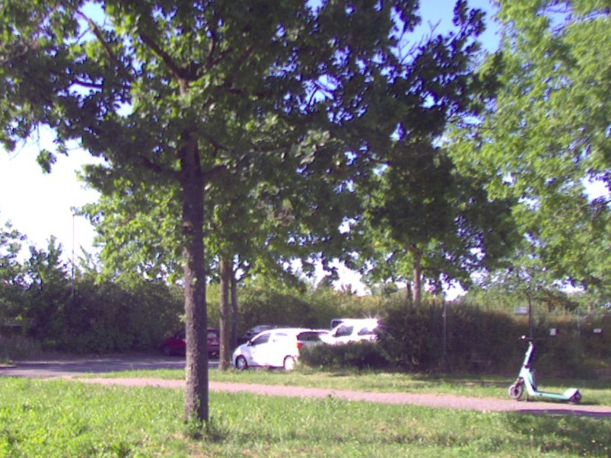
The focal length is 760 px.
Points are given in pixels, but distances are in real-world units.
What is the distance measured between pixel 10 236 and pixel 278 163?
31860 mm

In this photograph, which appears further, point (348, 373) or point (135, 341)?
point (135, 341)

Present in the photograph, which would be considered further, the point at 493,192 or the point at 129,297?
the point at 129,297

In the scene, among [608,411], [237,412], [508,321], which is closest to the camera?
[237,412]

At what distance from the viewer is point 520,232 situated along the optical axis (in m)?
20.7

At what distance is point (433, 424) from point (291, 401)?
3.27m

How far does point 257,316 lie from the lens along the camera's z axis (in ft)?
148

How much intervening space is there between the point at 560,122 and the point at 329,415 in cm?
794

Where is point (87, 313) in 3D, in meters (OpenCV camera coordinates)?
(-10.81, 4.05, 36.62)

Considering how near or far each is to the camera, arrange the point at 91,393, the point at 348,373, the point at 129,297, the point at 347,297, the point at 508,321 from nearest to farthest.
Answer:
1. the point at 91,393
2. the point at 348,373
3. the point at 508,321
4. the point at 129,297
5. the point at 347,297

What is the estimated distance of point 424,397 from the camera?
15.7 metres

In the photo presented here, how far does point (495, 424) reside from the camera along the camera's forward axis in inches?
452

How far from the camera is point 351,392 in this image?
1670cm

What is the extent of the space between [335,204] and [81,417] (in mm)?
5009

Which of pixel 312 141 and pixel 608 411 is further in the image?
pixel 608 411

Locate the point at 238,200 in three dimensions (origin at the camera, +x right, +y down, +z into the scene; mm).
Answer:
(-1045, -427, 11869)

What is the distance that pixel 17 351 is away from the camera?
34.0 m

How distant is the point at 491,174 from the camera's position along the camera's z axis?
16515 millimetres

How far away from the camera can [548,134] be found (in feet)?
49.4

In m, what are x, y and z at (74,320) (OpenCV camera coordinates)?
(-11.44, 4.39, 36.46)

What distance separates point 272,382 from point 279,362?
7586 mm

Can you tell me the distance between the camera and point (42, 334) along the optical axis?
35854 mm

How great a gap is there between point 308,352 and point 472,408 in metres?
11.4
